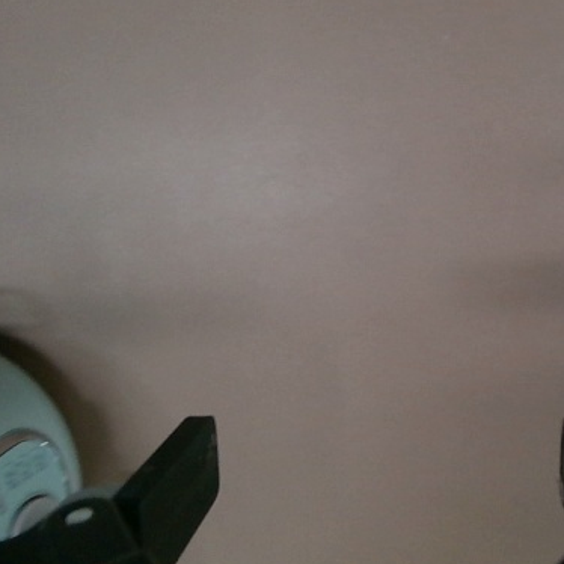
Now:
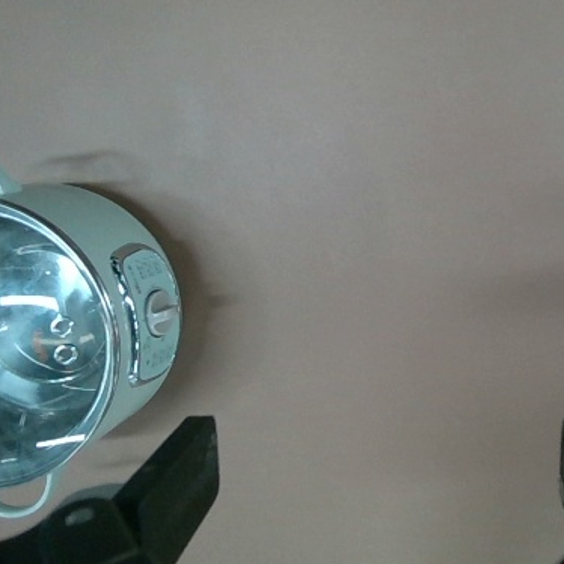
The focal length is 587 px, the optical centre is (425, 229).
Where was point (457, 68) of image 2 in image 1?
[442, 223]
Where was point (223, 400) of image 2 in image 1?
out of view
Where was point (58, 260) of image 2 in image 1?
out of view
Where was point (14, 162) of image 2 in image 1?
out of view
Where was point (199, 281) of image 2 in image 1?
[110, 452]
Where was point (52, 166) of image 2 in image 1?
out of view
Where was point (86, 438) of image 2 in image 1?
out of view
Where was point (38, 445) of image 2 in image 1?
out of view
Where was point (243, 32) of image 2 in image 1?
[179, 158]
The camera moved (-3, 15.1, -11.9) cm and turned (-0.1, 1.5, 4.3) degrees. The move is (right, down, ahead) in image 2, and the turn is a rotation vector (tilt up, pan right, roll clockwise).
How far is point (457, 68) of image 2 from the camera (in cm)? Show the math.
Match in image 1: (442, 223)
Lens distortion: small
Without the rotation = (442, 223) rotated by (0.1, -1.5, -4.3) degrees = (426, 221)
Disparity in y = 221 - 68 = 153 px
Pixels from centre = 221 - 229 = -8 px
Depth = (focal length * move down - pixels from centre * move ahead) / disparity = (587 * 15.1 - (-8) * (-11.9)) / 153 = (8863.7 - 95.2) / 153 = 8768.5 / 153 = 57.3 cm
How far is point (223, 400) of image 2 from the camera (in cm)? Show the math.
Match in image 1: out of view, so can't triangulate
Estimated depth ≈ 60.4 cm
